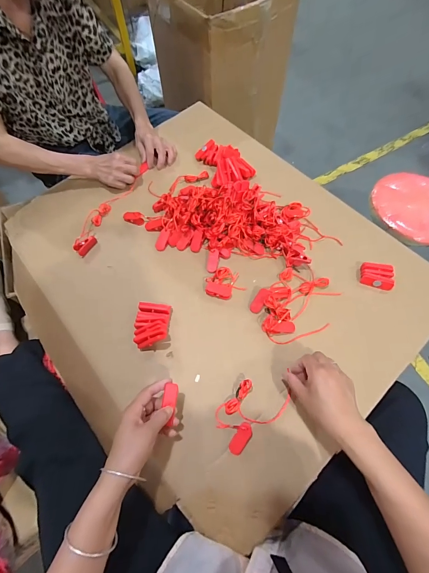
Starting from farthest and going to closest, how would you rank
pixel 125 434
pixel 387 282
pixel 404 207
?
pixel 404 207, pixel 387 282, pixel 125 434

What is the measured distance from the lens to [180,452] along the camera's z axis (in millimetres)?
455

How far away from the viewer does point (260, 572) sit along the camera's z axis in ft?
1.254

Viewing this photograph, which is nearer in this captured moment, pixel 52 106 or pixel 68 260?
pixel 68 260

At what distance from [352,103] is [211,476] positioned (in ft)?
6.346

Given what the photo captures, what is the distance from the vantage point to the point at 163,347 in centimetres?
52.6

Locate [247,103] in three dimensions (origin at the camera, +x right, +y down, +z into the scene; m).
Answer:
(0.113, -0.623, 0.949)

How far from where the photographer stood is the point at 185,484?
1.453 ft

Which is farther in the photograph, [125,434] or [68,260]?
[68,260]

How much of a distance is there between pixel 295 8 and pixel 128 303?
3.154 feet

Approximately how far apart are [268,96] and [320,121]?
773mm

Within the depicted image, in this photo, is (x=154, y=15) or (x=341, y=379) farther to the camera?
(x=154, y=15)

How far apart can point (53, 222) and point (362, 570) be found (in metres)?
0.823

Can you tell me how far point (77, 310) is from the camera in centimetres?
54.9

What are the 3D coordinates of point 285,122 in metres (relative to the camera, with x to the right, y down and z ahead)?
(0.410, -0.945, 1.612)

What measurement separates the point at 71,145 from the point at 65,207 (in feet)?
0.755

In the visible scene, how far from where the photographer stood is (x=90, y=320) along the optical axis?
1.779 feet

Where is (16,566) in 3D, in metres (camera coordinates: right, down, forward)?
(-0.393, 0.555, 0.581)

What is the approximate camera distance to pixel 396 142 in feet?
4.504

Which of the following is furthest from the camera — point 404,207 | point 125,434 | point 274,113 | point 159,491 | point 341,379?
point 274,113

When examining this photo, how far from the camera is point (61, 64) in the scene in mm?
720

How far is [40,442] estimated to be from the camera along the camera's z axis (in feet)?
1.661

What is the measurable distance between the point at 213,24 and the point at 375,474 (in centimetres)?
98.8
